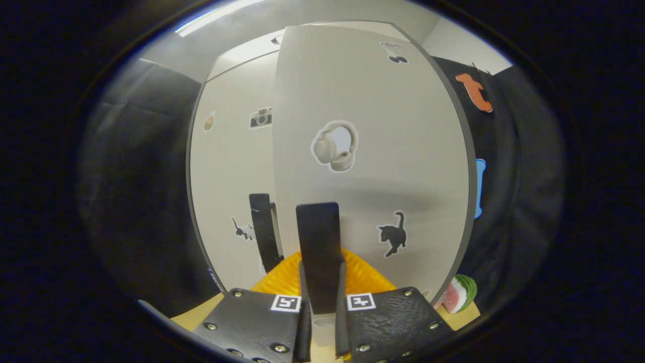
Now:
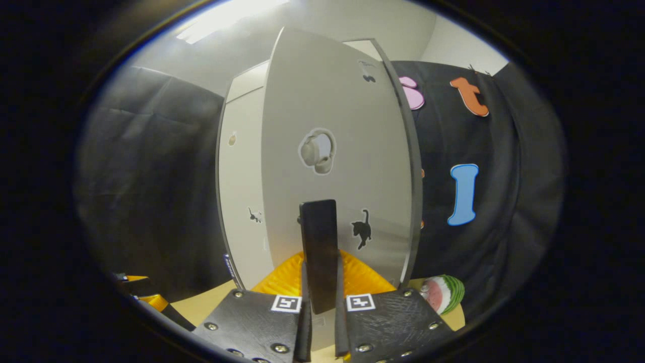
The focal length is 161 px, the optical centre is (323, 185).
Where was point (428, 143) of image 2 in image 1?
hidden
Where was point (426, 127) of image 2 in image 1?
hidden
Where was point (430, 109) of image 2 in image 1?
hidden
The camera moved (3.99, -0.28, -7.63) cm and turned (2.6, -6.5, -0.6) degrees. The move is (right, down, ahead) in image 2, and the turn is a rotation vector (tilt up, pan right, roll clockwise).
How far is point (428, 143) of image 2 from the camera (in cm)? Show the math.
Match in image 1: hidden, so can't triangulate
Estimated depth ≈ 55.6 cm
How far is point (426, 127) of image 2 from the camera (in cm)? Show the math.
Match in image 1: hidden, so can't triangulate
Estimated depth ≈ 55.1 cm
